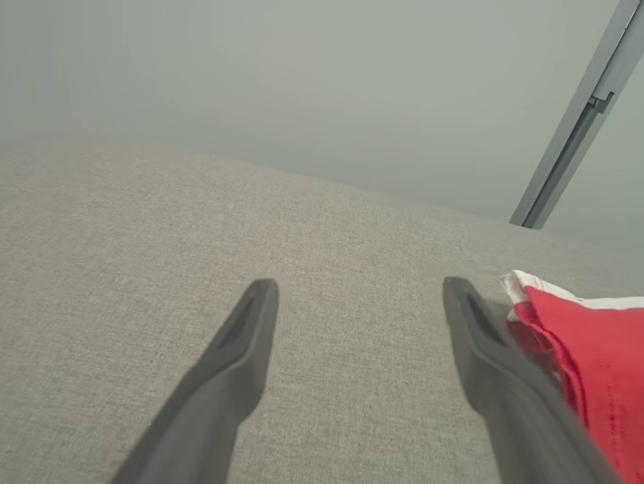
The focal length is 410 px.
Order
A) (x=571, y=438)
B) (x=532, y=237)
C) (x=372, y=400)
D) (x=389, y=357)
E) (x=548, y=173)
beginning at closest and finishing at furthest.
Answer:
(x=571, y=438), (x=372, y=400), (x=389, y=357), (x=532, y=237), (x=548, y=173)

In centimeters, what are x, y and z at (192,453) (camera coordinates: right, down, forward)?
(-1.9, 3.1, 6.2)

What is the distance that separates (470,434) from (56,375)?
193mm

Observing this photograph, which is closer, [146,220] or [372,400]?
[372,400]

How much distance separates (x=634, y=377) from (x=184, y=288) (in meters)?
0.237

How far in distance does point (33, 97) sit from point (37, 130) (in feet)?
0.171

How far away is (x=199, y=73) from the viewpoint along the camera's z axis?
646mm

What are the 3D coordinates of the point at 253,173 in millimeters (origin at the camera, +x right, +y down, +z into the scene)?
(-67, -67, 422)

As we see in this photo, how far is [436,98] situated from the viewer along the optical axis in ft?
2.102

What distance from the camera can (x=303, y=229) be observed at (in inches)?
13.05

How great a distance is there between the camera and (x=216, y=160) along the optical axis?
0.434 m

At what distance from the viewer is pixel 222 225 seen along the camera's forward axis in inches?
12.40

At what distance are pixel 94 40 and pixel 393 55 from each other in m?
0.428

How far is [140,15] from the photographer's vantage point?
612 mm

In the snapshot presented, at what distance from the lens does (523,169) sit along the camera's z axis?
2.258ft

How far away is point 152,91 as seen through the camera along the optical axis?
26.12 inches

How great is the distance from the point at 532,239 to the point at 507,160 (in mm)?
328

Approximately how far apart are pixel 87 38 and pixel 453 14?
519 millimetres

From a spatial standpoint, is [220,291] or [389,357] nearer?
[389,357]

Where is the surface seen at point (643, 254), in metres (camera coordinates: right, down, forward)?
(0.627, 0.023, 0.747)

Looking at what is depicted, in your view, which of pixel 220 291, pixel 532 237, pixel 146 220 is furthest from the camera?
pixel 532 237

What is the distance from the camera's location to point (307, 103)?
2.162 ft

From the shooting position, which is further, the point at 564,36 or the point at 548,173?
the point at 548,173
